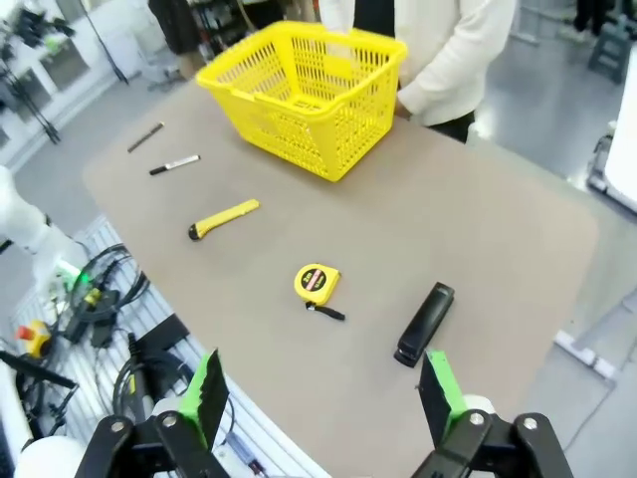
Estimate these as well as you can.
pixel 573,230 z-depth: 509 mm.
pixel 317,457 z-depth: 416 mm.
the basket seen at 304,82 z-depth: 790 mm.
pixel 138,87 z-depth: 3256 mm.
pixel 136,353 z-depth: 674 mm.
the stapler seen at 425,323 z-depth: 446 mm.
